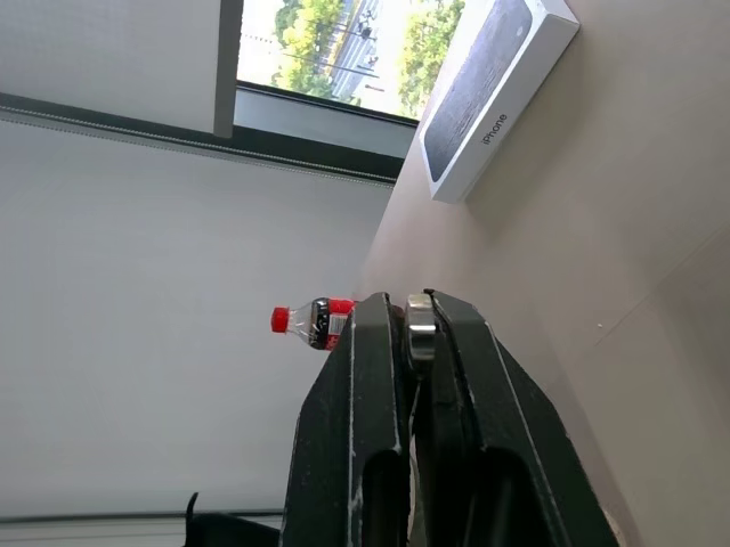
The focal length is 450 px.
By my estimate, the surface at (x=509, y=275) is 12.8 inches from the camera.
The distance from the camera to the surface at (x=560, y=139) exceeds that to the surface at (x=698, y=342) by 4.1 inches.
The surface at (x=551, y=79) lies at roughly 12.1 inches from the camera.
Seen from the camera, the surface at (x=504, y=117) lies at a depth of 13.2 inches.
The range from the camera to the surface at (x=488, y=213) is 14.4 inches.
Seen from the camera, the surface at (x=479, y=251) lies at a depth of 14.7 inches.
Measured in 3D, the distance from the surface at (x=504, y=117) to the surface at (x=479, y=251) is 4.2 inches.
